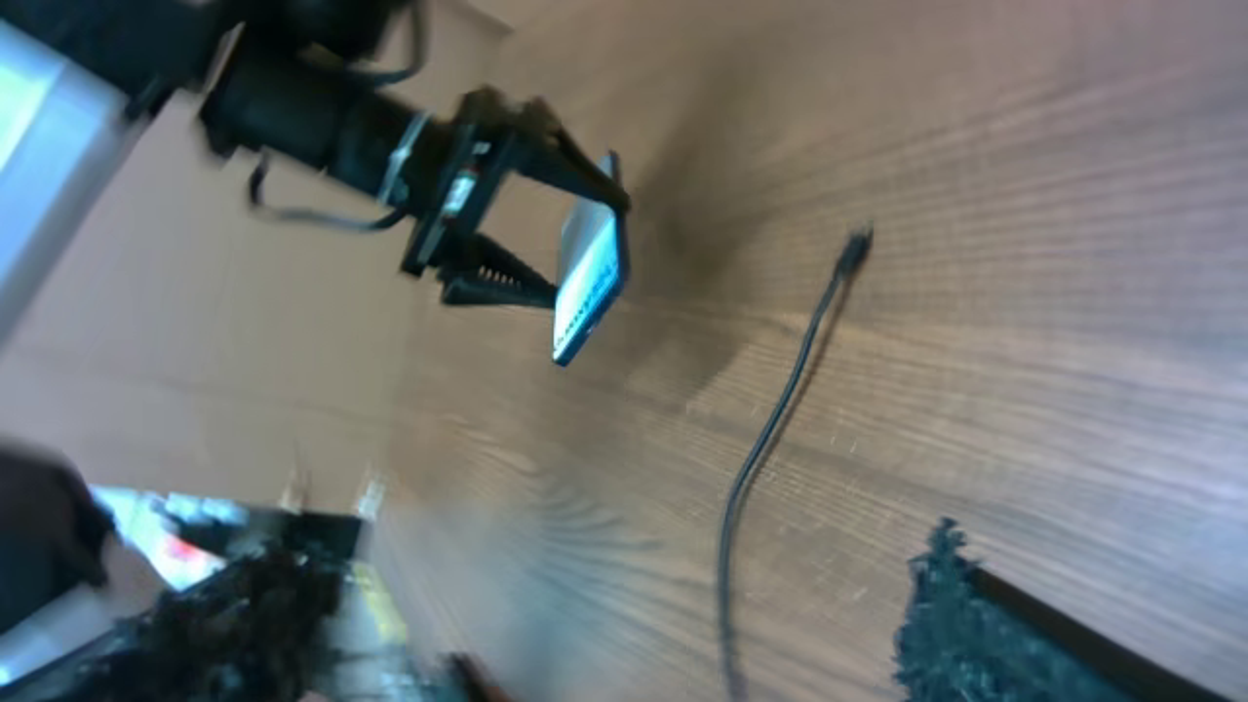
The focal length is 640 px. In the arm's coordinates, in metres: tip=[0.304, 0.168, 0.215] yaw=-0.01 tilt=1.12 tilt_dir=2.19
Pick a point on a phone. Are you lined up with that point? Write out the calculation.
Phone: pixel (591, 242)
Going straight down, the gripper lands at: (1109, 597)
Gap right in the image ~ -0.182 m
Gap up in the image ~ 0.194 m
Image right, in the arm's axes = (cos(yaw), sin(yaw)) = (cos(-0.01), sin(-0.01)) = (1.000, -0.010)
Image up, in the arm's axes = (-sin(yaw), cos(yaw)) = (0.010, 1.000)
Move = gap right * image right + gap up * image up = -0.182 * (1.000, -0.010) + 0.194 * (0.010, 1.000) = (-0.180, 0.196) m
Target = tip + move = (0.304, 0.168) + (-0.180, 0.196) = (0.124, 0.364) m
Distance to move = sqrt((-0.180)**2 + 0.196**2) = 0.266 m
Lined up (within 0.02 m)? 0.266 >= 0.02, so no
